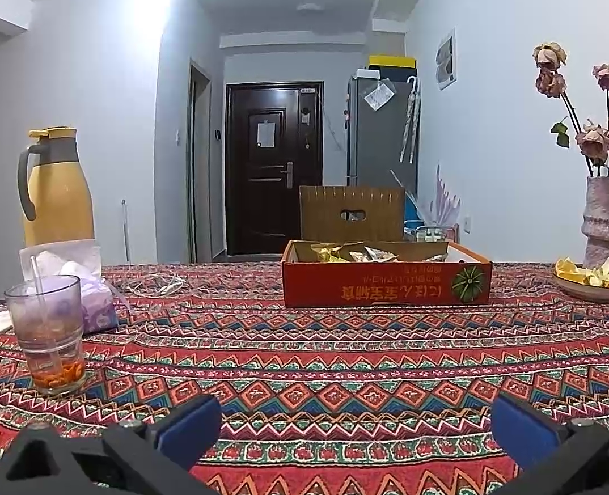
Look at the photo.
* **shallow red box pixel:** x=385, y=285
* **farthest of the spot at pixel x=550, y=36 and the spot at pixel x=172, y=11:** the spot at pixel x=172, y=11
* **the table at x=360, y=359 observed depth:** 0.44 m
